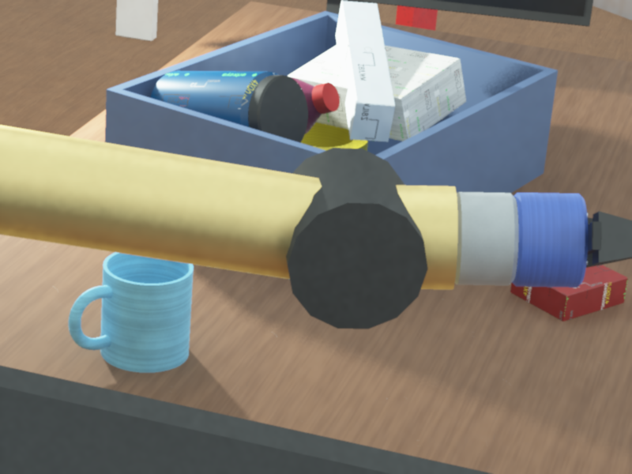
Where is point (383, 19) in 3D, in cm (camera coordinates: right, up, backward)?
(19.8, 63.7, -501.7)

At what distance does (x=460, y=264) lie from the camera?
3.736 ft

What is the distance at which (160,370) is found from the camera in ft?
4.63

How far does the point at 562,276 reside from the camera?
114.5 centimetres

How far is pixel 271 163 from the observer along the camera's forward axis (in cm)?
159.9

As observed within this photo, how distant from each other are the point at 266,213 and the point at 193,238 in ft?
0.16

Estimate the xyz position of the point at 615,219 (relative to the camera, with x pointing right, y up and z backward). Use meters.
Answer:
(0.198, 0.012, -1.136)

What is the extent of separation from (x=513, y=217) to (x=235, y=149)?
52.7 cm

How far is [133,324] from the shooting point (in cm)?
139.1

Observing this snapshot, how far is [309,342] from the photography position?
1.48m

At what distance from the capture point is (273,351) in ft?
4.79

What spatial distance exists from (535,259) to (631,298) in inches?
19.94

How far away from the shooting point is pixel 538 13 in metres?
2.06

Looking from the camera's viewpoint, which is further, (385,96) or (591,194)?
(591,194)

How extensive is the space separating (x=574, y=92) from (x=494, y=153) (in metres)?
0.44

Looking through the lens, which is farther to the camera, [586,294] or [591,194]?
[591,194]

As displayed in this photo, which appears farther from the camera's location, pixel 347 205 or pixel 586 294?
pixel 586 294

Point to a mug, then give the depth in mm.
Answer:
(140, 313), 1386 mm
